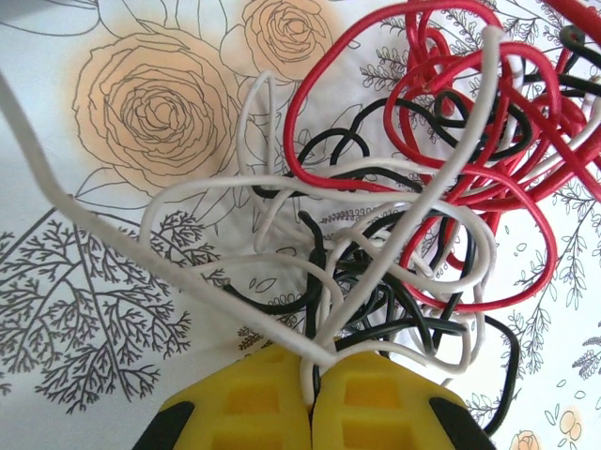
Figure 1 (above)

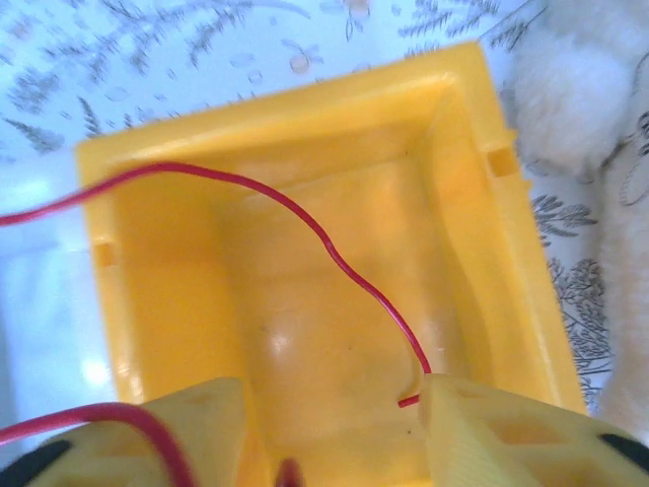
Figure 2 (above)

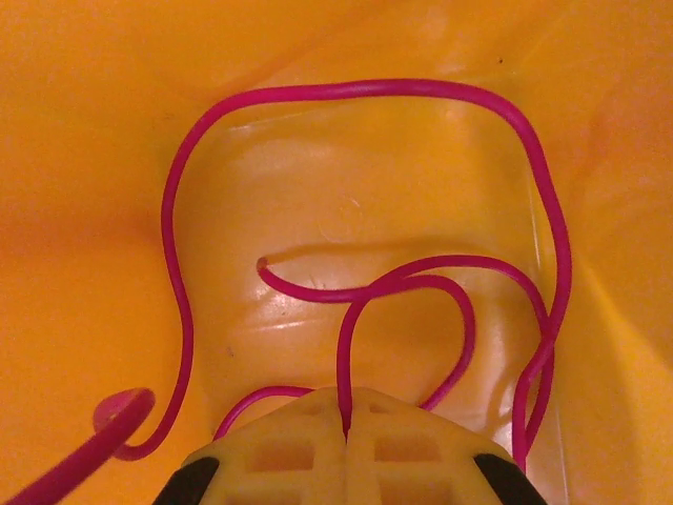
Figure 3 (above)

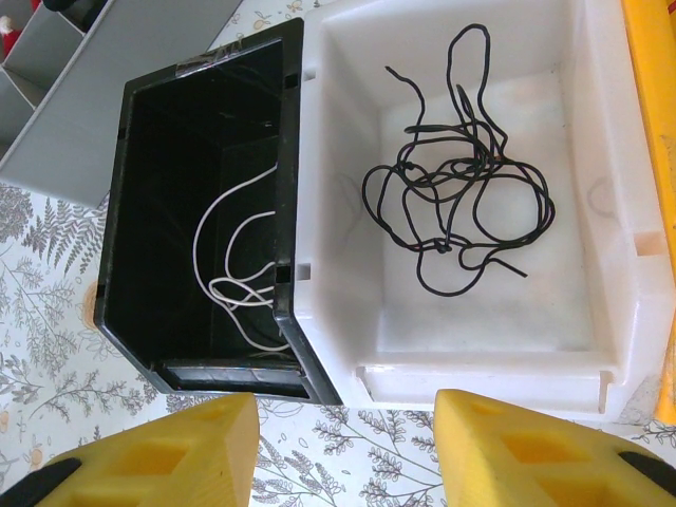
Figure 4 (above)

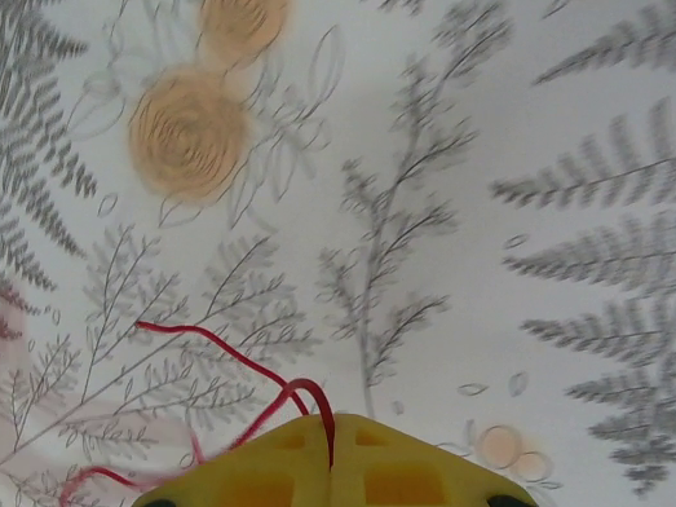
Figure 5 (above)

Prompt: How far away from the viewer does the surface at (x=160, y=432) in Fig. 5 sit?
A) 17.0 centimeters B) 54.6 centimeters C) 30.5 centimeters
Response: A) 17.0 centimeters

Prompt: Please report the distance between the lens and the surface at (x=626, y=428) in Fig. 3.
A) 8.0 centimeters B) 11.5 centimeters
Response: A) 8.0 centimeters

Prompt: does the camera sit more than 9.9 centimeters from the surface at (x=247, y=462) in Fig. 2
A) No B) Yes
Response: B) Yes

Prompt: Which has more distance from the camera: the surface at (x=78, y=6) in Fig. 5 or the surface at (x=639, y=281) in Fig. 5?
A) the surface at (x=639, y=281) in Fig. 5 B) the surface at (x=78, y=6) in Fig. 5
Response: B) the surface at (x=78, y=6) in Fig. 5

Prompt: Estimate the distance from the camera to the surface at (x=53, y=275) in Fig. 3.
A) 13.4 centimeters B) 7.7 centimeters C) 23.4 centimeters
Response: B) 7.7 centimeters

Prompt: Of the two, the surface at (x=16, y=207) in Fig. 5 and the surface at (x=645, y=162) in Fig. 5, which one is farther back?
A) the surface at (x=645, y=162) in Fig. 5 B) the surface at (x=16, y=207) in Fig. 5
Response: B) the surface at (x=16, y=207) in Fig. 5

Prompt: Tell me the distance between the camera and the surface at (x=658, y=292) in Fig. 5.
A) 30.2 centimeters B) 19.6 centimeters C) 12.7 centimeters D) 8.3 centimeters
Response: C) 12.7 centimeters

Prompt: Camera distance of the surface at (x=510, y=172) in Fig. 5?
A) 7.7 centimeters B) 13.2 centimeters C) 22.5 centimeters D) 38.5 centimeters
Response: B) 13.2 centimeters

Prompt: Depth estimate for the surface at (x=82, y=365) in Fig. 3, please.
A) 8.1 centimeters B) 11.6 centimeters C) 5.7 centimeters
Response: A) 8.1 centimeters

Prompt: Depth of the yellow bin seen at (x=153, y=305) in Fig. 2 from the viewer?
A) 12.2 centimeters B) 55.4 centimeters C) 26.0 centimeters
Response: A) 12.2 centimeters

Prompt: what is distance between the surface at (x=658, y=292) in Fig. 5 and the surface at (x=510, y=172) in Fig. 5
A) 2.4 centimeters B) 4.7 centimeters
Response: B) 4.7 centimeters

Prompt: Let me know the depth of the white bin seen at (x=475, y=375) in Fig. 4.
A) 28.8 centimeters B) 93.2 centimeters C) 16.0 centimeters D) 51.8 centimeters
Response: C) 16.0 centimeters

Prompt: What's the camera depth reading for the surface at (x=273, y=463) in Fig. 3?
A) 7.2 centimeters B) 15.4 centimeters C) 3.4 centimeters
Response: A) 7.2 centimeters

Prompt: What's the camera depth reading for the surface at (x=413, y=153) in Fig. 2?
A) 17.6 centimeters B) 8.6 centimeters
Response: A) 17.6 centimeters

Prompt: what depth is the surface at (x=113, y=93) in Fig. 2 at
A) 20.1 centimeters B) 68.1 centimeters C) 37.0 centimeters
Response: A) 20.1 centimeters

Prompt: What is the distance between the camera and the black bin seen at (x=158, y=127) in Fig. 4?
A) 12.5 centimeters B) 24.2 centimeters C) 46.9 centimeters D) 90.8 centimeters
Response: B) 24.2 centimeters

